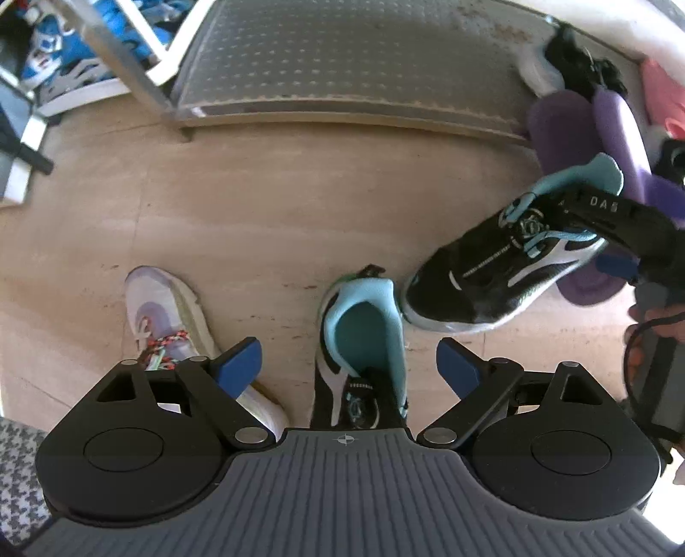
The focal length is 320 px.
Q: is the spot at [215, 172] more distant from the lens than the spot at [596, 446]
True or false?
A: True
Q: Give me the direct distance from the spot at [291, 83] to the spot at [596, 446]. Give it in centimeters. Number only.
A: 39.4
Q: So how far is the spot at [395, 245] from the spot at [251, 187]? Give it in centimeters. Number only.
A: 18.0
